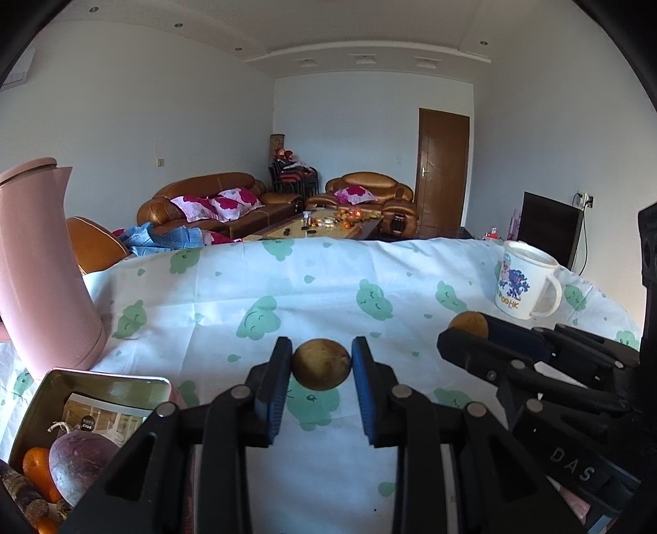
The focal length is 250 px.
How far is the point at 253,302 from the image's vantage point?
0.972 feet

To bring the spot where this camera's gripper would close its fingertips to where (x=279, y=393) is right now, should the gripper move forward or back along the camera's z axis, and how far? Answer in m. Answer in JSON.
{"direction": "back", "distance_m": 0.047}

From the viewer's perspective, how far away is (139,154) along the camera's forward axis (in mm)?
1818

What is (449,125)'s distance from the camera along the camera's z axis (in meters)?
3.168

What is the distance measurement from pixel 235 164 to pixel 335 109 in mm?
1945

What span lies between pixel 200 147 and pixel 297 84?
2366 millimetres

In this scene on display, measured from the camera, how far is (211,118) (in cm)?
260.3

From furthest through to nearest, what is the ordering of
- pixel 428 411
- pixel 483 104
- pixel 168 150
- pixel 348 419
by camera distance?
pixel 483 104, pixel 168 150, pixel 348 419, pixel 428 411

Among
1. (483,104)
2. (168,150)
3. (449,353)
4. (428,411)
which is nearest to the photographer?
(428,411)

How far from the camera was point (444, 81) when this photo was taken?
2827 mm

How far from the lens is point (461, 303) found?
327 millimetres

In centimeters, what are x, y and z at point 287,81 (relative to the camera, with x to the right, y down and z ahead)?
(-63.2, -368.7, 353.1)

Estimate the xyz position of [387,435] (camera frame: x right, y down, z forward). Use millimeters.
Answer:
(20, 47, 64)

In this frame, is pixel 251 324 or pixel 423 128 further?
pixel 423 128

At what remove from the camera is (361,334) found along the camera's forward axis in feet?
0.869

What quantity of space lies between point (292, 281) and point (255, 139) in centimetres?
417.7

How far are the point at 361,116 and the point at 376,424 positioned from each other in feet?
14.722

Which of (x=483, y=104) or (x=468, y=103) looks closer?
(x=483, y=104)

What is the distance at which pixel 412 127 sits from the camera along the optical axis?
11.024 ft

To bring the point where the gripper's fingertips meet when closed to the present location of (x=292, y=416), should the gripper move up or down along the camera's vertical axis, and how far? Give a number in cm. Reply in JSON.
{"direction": "down", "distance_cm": 6.9}

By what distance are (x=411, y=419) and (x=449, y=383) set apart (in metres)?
0.169

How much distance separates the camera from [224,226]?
2124 millimetres

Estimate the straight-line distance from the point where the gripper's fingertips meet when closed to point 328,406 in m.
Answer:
0.082

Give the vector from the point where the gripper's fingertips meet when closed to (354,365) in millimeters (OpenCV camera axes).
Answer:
(15, 3, -23)

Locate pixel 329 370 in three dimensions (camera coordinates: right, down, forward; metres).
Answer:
(0.003, 0.039, 0.106)

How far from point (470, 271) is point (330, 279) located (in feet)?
0.772
